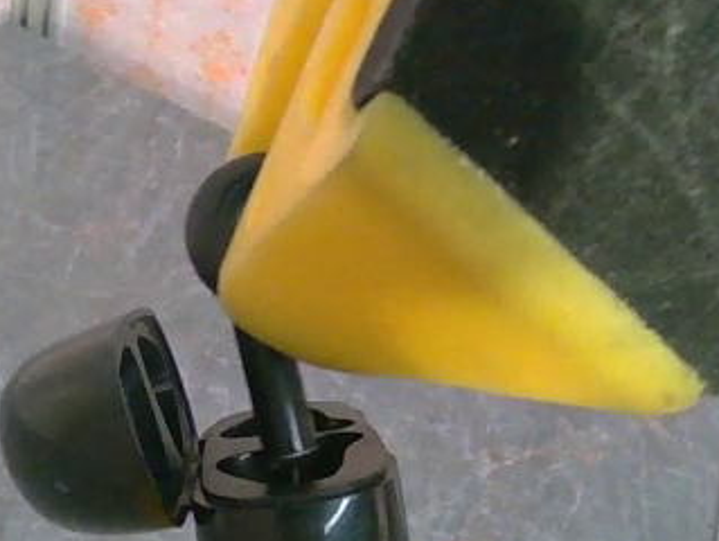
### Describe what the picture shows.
A yellow, soft-looking gripper finger is beside a black earbud that stands partly out of an open black charging case, over a grey marbled surface.

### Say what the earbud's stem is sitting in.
The earbud's stem is in the open black charging case.

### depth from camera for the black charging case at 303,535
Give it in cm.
7.9 centimeters

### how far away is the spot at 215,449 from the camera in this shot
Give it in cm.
9.2 centimeters

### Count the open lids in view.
One lid

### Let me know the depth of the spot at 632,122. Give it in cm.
5.1 centimeters

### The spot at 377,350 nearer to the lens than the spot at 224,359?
Yep

